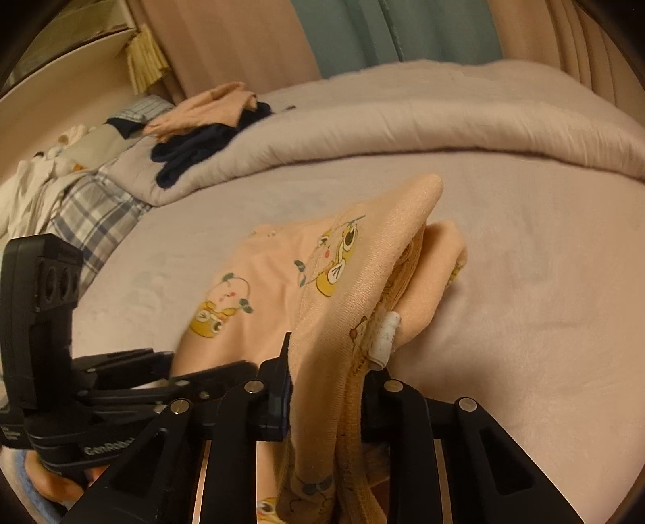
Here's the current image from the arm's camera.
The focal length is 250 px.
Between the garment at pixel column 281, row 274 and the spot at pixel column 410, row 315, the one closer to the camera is the spot at pixel column 410, row 315.
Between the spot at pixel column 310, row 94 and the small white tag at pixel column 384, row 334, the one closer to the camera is the small white tag at pixel column 384, row 334.
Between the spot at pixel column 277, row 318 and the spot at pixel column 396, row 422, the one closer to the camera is the spot at pixel column 396, row 422.
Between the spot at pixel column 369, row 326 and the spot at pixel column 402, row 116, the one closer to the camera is the spot at pixel column 369, row 326.
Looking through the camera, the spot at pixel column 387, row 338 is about nine centimetres away.
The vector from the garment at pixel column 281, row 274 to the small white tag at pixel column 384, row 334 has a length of nine centimetres.
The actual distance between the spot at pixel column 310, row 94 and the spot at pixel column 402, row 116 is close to fifty centimetres.
